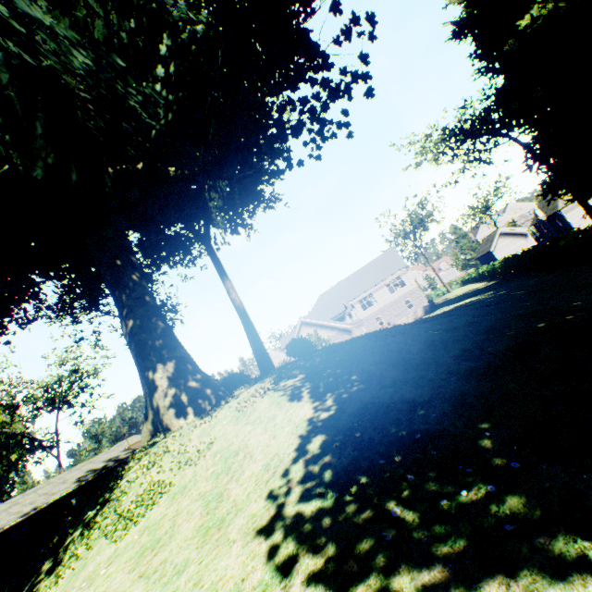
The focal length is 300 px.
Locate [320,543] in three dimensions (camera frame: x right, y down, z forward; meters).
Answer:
(0.29, 2.93, 3.50)

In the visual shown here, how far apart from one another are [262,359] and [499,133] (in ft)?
96.2

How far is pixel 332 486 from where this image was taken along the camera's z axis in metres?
4.45

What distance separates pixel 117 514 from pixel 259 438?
434 centimetres

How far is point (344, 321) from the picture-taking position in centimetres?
4028

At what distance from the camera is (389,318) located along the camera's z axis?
46188mm

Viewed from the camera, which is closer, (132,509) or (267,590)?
(267,590)

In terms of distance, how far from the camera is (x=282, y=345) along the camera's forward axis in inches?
1708

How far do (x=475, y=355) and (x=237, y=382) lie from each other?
11349mm

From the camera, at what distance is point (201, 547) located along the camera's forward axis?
4.62m

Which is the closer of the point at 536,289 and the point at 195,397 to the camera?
the point at 195,397

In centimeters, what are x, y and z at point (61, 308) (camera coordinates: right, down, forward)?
(-1987, 106, 2508)

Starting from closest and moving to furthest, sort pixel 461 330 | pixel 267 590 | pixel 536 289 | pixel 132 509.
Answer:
pixel 267 590 < pixel 132 509 < pixel 461 330 < pixel 536 289

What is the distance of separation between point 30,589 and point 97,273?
66.9 ft

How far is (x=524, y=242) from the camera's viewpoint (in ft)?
145

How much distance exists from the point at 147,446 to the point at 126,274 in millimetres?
7420

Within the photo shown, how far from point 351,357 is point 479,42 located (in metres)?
30.6

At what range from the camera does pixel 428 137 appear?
1123 inches

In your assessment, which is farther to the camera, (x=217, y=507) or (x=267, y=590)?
(x=217, y=507)

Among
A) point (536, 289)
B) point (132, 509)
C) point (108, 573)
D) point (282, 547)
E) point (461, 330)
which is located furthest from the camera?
point (536, 289)

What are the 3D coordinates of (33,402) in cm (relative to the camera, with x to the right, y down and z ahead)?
(-3762, 1533, 4247)

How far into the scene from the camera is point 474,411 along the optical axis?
15.0ft

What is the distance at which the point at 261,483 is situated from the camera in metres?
5.66
